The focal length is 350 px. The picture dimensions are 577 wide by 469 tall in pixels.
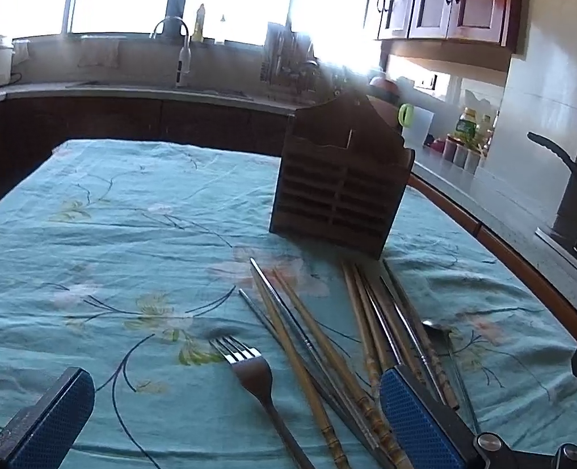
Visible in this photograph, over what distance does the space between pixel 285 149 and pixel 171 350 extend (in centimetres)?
24.7

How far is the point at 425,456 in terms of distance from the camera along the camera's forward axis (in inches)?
2.94

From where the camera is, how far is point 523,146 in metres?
0.847

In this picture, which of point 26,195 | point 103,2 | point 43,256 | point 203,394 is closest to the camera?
point 203,394

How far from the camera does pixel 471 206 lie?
0.673 metres

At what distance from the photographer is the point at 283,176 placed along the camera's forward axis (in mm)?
390

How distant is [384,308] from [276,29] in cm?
165.5

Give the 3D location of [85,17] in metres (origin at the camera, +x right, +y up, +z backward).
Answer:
(-1.119, 1.337, -1.530)

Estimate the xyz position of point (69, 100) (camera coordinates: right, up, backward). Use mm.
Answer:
(-842, 562, -1126)

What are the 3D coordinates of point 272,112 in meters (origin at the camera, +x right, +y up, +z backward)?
(-0.053, 0.494, -1.363)

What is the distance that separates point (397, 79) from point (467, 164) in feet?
3.491

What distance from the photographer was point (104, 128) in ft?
4.009

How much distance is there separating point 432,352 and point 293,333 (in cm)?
12.2

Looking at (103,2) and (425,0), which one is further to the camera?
(103,2)

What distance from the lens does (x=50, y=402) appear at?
0.225ft

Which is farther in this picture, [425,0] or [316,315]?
[425,0]

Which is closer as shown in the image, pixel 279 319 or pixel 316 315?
pixel 279 319

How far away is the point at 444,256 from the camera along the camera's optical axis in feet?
1.584

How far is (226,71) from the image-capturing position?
5.568ft

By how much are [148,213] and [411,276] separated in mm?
317

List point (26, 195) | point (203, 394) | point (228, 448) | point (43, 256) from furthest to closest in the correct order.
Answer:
point (26, 195) → point (43, 256) → point (203, 394) → point (228, 448)

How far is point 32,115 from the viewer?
1.095 meters

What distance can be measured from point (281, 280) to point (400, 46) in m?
1.803
